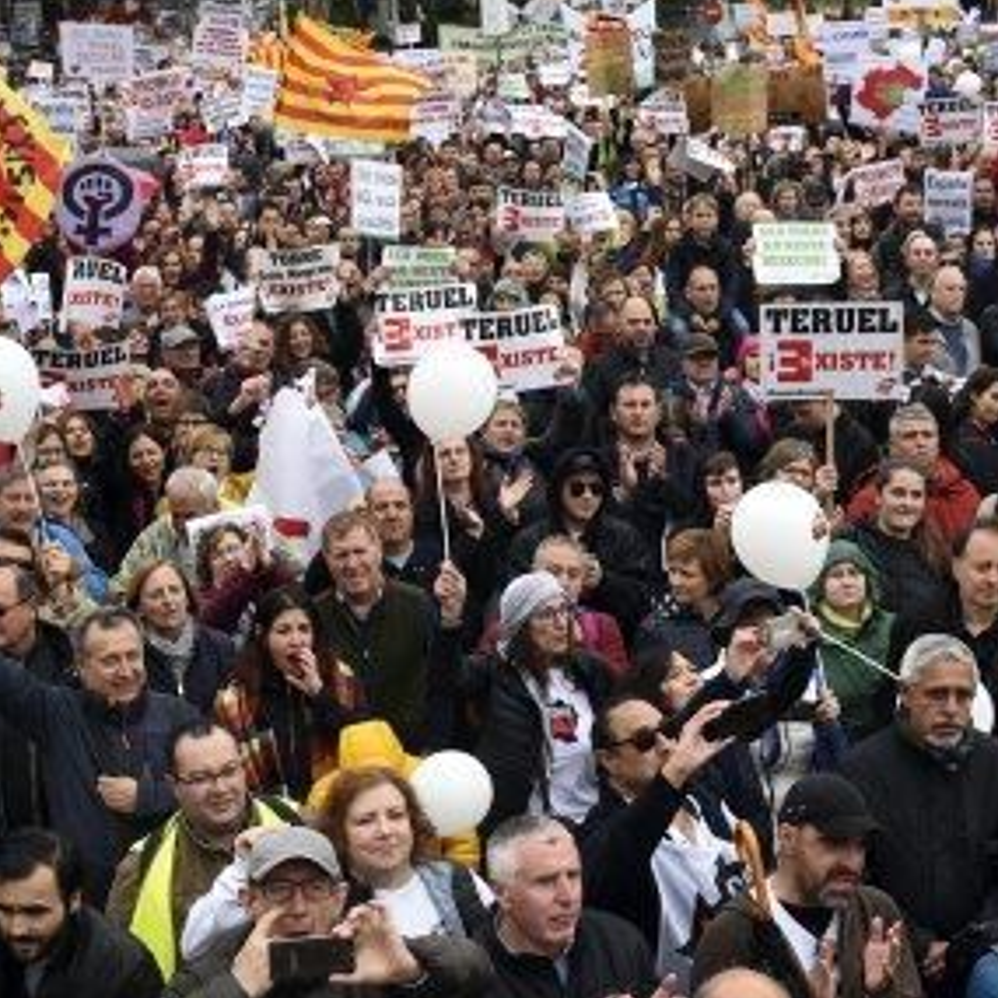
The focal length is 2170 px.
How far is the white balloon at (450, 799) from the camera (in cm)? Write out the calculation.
Edge pixels: (450, 748), (450, 840)
Real size ≈ 21.2 cm
Size in pixels = 840 − 748 = 92 px
Depth = focal length × real size / size in pixels = 2170 × 21.2 / 92 = 500.0 cm
